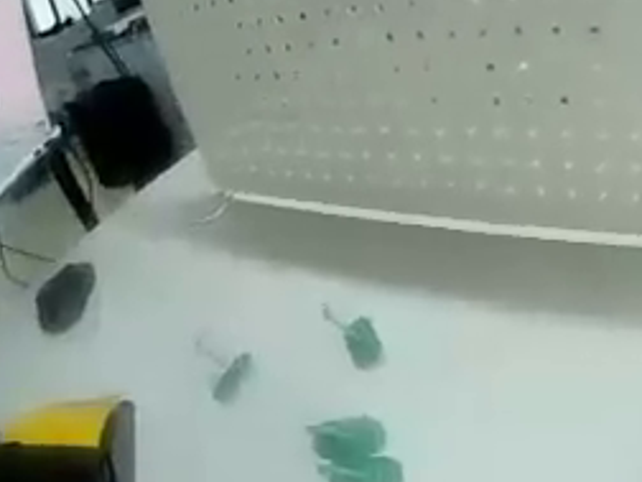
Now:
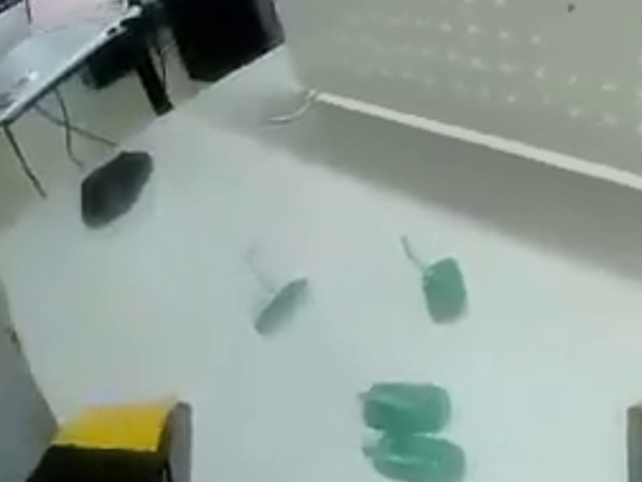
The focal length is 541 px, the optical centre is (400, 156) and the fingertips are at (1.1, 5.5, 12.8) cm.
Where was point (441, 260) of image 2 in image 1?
[356, 319]
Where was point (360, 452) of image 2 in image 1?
[314, 473]
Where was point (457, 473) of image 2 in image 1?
out of view
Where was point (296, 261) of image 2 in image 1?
[238, 339]
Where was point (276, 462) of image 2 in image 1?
out of view
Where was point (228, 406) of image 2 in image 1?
[200, 462]
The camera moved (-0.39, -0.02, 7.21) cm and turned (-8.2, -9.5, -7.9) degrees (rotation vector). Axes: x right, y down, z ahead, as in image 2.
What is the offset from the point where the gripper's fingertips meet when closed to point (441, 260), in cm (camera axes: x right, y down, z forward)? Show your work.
In image 1: (356, 319)
Lens distortion: too large to triangulate
Estimated depth: about 34.3 cm
Right of the camera = (x - centre x) * depth / focal length = (441 - 400) * 34.3 / 541 = 2.6 cm
Down from the camera = (y - centre y) * depth / focal length = (260 - 156) * 34.3 / 541 = 6.6 cm
Offset = (right, down, depth) - fingertips = (2.6, 6.6, 34.3) - (1.1, 5.5, 12.8) = (1.5, 1.1, 21.5) cm
Between the fingers? no
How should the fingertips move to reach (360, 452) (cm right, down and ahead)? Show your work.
In image 1: (314, 473)
Lens distortion: too large to triangulate
Estimated depth: about 24.0 cm
Right of the camera: about -2.0 cm
Down from the camera: about 14.7 cm
Offset = (right, down, depth) - fingertips = (-2.0, 14.7, 24.0) - (1.1, 5.5, 12.8) = (-3.1, 9.2, 11.2) cm
Between the fingers? no
